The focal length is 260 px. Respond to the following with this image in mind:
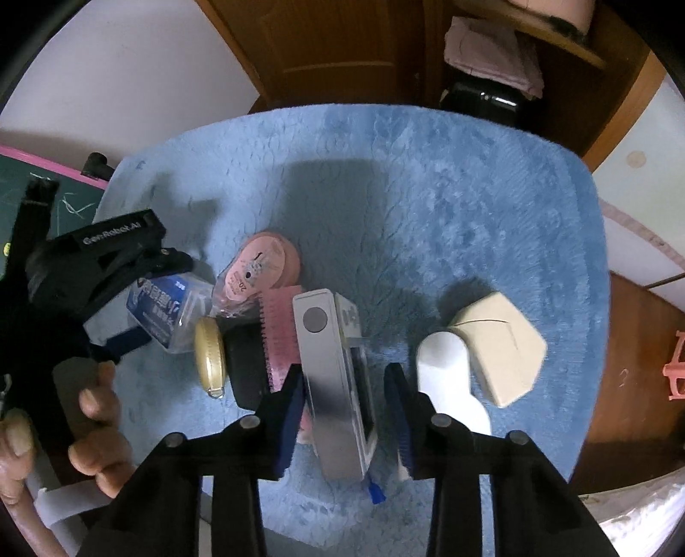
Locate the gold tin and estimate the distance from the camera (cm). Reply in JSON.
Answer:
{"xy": [209, 351], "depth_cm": 14.0}

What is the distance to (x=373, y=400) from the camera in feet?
0.484

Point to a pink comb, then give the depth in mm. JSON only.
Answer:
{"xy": [278, 339], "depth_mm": 133}

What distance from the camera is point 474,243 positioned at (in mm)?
147

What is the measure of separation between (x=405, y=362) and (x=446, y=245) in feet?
0.243

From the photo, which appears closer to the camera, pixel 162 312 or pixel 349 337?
pixel 349 337

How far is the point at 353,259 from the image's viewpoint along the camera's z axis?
162 mm

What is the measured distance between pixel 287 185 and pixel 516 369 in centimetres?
19.2

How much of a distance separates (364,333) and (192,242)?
164 mm

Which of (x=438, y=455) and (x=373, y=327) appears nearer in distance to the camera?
(x=438, y=455)

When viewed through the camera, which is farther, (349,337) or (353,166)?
(353,166)

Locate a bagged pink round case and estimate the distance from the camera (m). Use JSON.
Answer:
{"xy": [257, 265], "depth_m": 0.159}

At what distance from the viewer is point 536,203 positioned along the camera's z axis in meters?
0.139

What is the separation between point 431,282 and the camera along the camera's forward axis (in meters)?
0.150

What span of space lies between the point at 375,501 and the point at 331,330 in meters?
0.121

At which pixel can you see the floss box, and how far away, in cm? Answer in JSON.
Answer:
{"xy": [167, 313], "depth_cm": 15.5}

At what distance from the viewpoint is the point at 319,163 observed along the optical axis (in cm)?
17.8

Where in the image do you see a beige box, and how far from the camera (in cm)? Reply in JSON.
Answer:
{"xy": [501, 351], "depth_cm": 11.6}

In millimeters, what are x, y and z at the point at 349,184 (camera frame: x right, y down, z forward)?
(2, -82, 170)

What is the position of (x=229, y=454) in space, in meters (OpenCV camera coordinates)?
(-0.033, 0.043, 0.061)

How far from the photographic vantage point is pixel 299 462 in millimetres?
152

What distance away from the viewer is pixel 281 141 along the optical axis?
0.622ft
